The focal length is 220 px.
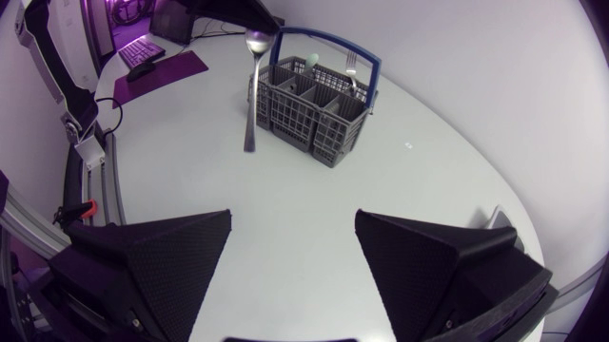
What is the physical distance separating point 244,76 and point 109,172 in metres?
0.462

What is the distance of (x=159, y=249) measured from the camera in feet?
0.160

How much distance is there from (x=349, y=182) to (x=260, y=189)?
0.541 ft

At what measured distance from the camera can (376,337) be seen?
218 millimetres

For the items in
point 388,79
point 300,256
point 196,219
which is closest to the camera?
point 196,219

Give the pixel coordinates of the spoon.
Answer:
(250,104)

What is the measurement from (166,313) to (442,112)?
2.667 ft

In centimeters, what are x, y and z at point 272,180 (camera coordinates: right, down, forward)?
(-4.1, 3.7, 38.3)

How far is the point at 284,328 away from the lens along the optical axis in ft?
0.741

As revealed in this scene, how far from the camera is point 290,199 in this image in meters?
0.363

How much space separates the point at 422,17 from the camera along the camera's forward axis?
501mm

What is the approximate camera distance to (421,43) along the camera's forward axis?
1.823ft

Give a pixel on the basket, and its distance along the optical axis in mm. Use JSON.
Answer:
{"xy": [314, 115], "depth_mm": 348}

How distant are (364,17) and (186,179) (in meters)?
0.810

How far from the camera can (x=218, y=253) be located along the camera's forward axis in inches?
3.46

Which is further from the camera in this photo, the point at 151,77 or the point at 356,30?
the point at 356,30

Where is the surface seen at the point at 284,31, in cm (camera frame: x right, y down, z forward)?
(-2.0, -23.6, 34.7)

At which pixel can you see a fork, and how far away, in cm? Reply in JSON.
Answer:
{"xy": [351, 62], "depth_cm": 40.3}

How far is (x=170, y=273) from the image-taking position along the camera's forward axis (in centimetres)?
5.3

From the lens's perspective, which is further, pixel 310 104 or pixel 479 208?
pixel 479 208
